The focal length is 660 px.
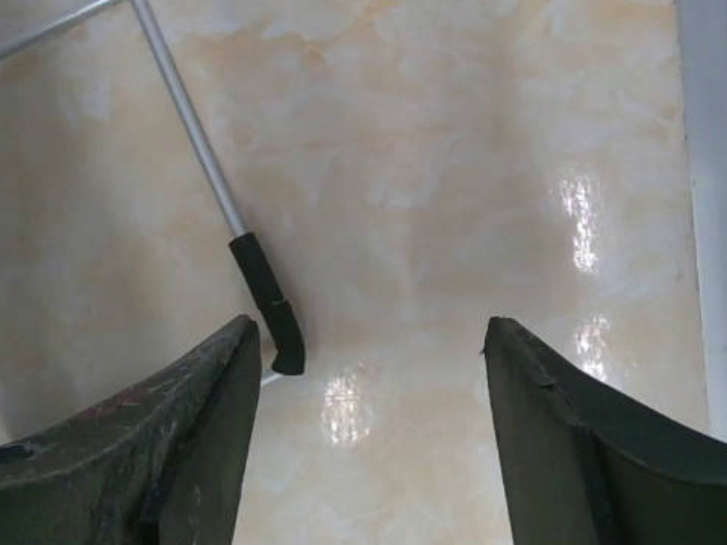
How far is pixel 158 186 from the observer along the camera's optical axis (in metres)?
0.245

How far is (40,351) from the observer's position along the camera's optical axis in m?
0.265

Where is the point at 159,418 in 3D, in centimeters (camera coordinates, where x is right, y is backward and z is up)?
(-2.7, -8.8, -1.9)

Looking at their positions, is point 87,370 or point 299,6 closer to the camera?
point 299,6

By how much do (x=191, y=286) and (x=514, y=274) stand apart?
0.387 ft

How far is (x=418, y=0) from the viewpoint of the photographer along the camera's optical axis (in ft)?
0.711

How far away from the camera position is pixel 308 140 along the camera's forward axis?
23.1 cm

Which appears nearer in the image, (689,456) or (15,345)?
(689,456)

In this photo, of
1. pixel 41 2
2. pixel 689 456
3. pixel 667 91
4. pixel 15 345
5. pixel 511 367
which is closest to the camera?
pixel 689 456

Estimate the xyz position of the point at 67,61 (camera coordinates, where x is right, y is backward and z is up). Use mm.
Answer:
(-111, -247, 80)

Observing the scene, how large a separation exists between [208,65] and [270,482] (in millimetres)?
155

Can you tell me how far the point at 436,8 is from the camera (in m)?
0.216

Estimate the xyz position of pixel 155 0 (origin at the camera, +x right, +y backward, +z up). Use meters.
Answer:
(-0.076, -0.237, 0.099)

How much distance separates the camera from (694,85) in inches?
8.06

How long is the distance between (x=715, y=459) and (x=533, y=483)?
4.0 cm

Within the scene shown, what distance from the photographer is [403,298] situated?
0.231 m

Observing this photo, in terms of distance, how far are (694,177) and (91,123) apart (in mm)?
216

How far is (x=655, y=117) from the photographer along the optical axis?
206 millimetres

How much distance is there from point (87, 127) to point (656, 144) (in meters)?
0.204

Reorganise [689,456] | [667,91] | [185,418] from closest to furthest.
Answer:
[689,456], [185,418], [667,91]

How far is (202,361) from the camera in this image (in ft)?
0.369

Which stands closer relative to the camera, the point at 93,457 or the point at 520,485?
the point at 93,457

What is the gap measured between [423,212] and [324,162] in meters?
0.039
